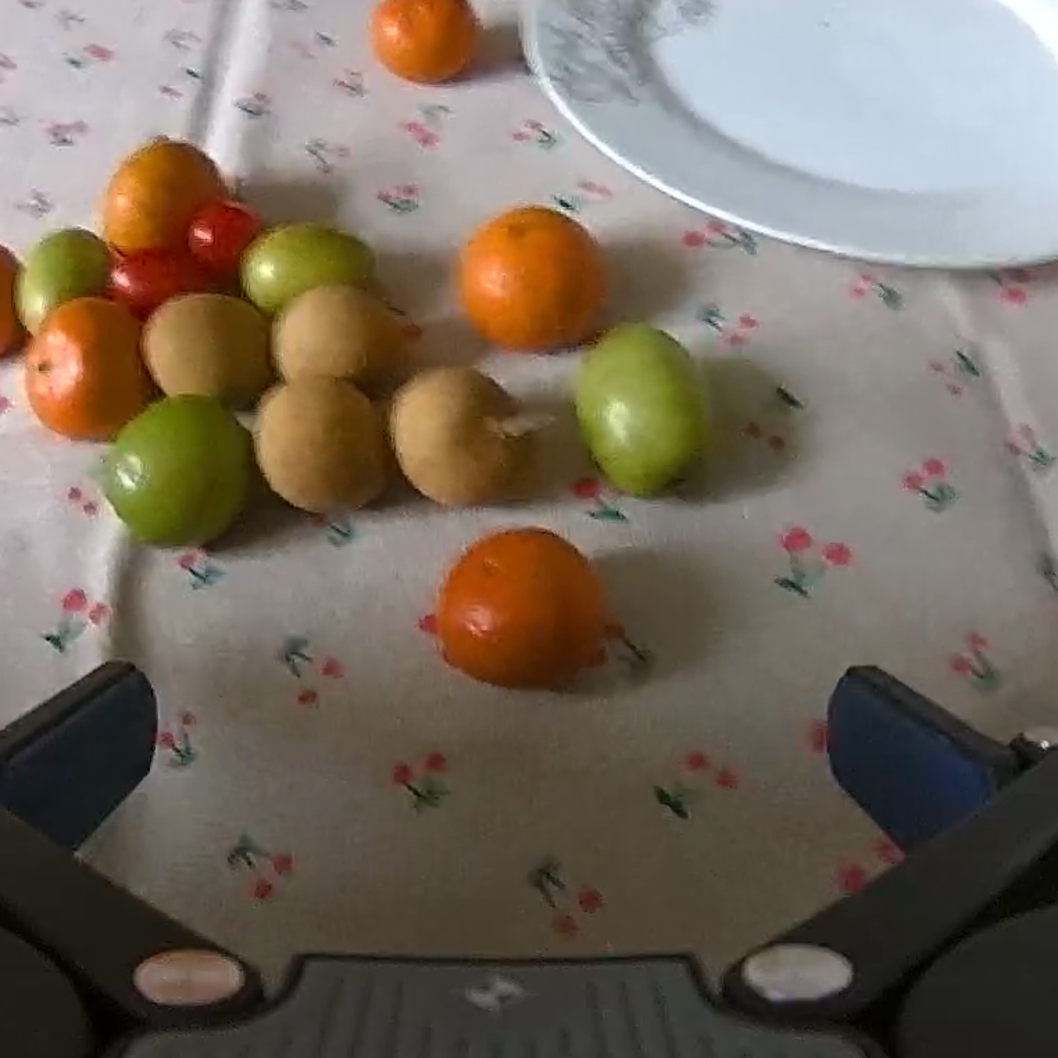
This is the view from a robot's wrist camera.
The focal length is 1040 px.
What's the z-distance of the white plate from the camera?
(A) 14 cm
(B) 56 cm
(C) 7 cm
(D) 28 cm
D

is the green apple @ (640, 396) over 4.2 cm wide
(A) No
(B) Yes
A

Work out how far the green apple @ (640, 396) is from the camera's viewpoint.
(A) 9 cm
(B) 20 cm
B

